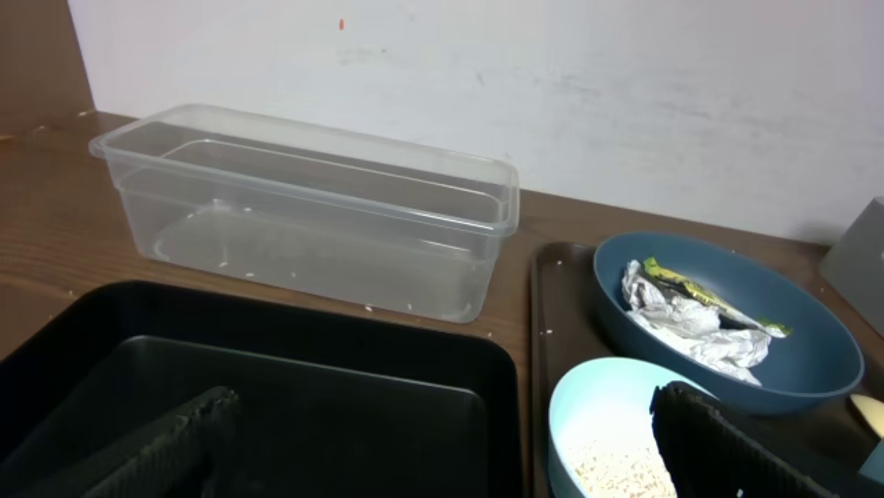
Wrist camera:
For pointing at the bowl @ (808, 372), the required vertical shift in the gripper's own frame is down.
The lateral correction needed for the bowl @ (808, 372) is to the right.
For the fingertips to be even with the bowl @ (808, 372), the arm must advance 0.192 meters.
